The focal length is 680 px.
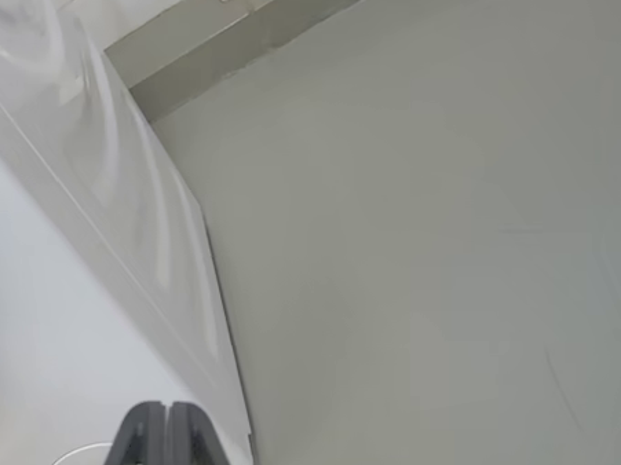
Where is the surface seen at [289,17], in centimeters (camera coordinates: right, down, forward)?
(-3.6, -32.1, 106.6)

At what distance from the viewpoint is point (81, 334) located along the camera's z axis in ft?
1.328

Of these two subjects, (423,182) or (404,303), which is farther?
(423,182)

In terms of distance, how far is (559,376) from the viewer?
50.7cm

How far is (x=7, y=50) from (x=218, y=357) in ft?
0.942

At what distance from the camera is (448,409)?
1.702ft

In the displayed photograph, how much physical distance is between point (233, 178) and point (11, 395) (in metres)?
0.506

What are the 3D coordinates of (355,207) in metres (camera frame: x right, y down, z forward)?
(0.044, -0.025, 0.740)

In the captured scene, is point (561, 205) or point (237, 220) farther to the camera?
point (237, 220)

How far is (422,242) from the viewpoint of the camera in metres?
0.662

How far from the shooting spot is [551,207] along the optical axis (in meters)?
0.632

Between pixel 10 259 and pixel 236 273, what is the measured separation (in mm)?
387

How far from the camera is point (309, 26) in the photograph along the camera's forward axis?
108.3 cm

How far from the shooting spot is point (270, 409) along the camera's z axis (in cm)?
57.8

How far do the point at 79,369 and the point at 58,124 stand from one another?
0.166 meters

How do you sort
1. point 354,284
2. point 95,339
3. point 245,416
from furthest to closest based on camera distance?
point 354,284 → point 245,416 → point 95,339

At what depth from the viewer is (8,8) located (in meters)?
0.450

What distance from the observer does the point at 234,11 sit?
1059 mm

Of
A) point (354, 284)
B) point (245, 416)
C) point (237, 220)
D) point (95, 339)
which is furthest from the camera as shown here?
point (237, 220)

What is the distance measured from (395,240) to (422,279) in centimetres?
6.4

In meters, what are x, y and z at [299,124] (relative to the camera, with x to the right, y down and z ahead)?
(-0.017, -0.139, 0.912)

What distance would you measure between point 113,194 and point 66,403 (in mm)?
158

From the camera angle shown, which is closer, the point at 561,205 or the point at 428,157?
the point at 561,205
